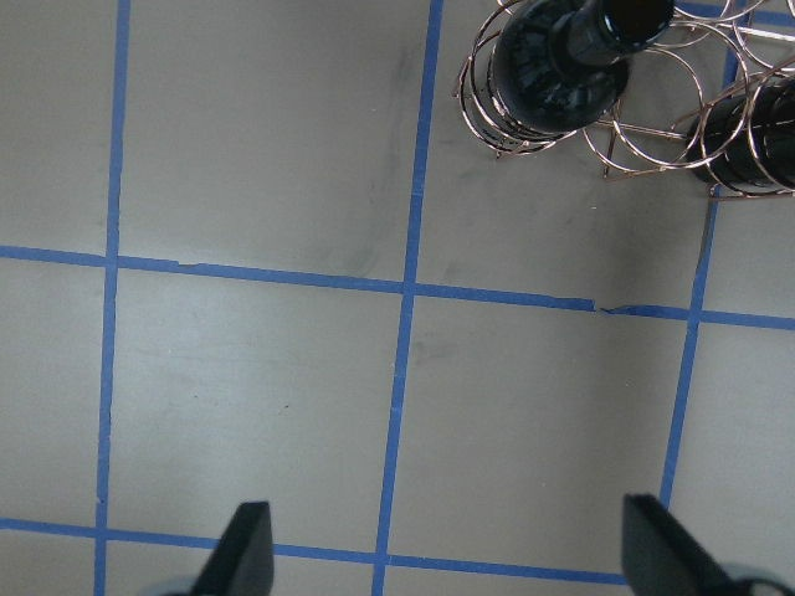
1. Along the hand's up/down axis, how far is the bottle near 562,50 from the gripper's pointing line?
Move 6.4 inches up.
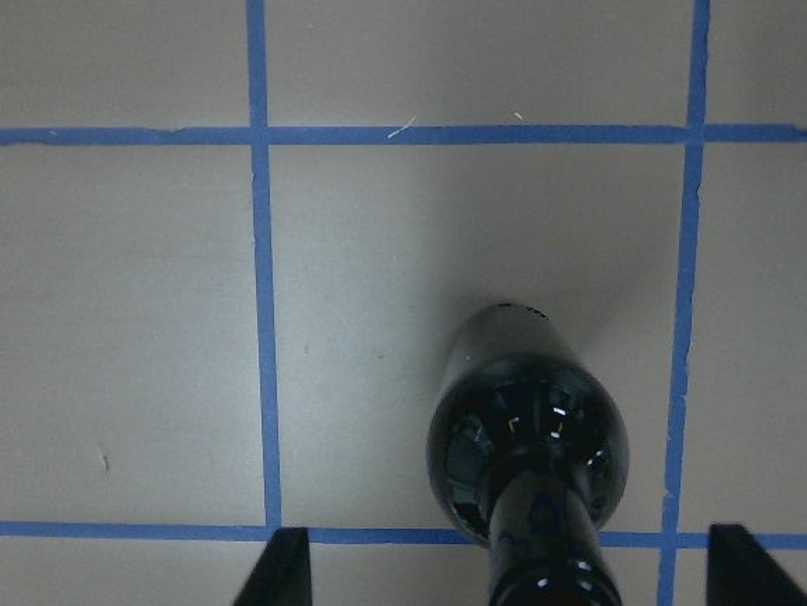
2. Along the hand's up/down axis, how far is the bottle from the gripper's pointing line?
Move 0.4 inches up.
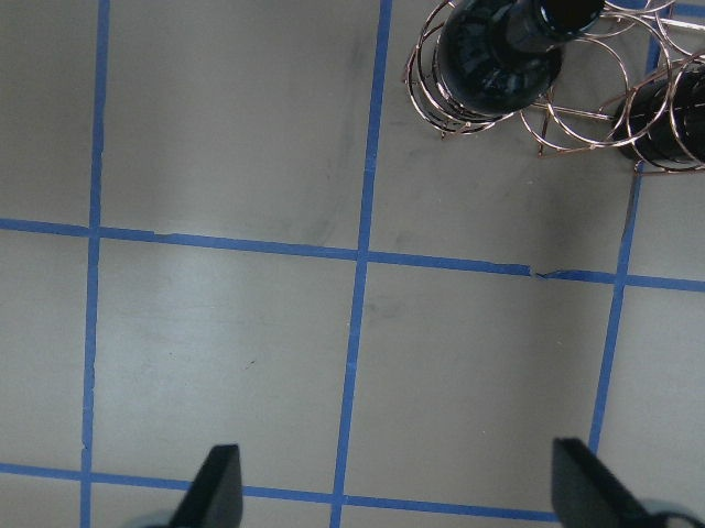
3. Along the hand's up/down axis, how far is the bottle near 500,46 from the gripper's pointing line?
Move 6.3 inches up.
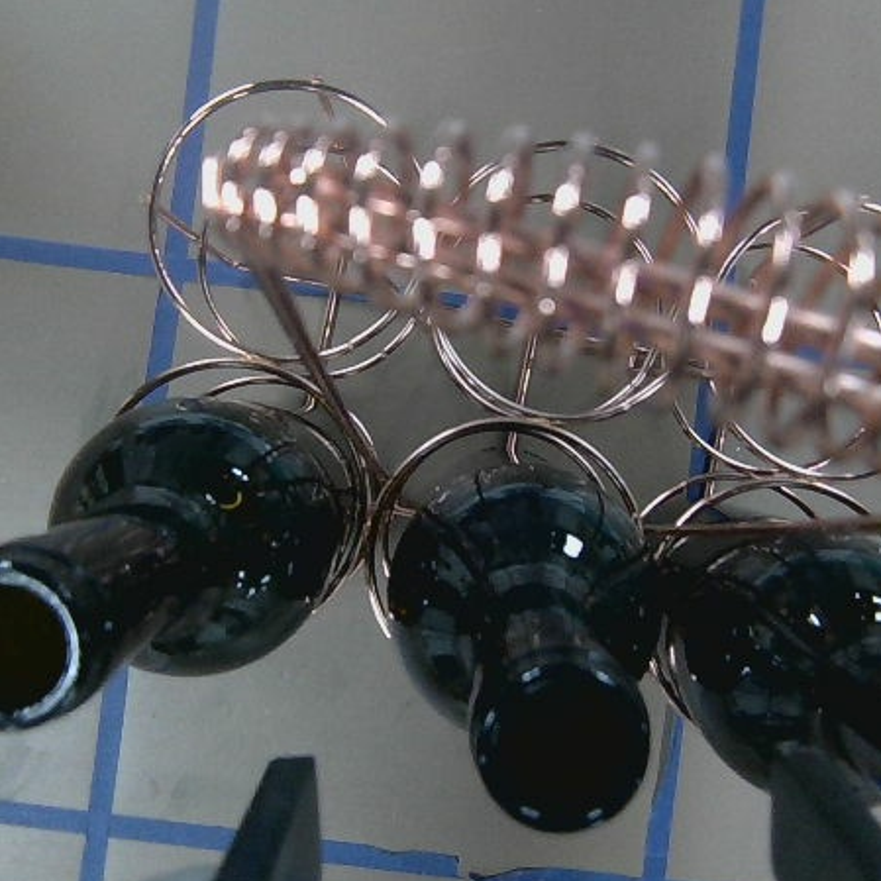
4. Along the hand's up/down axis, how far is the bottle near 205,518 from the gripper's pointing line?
Move 1.6 inches up.
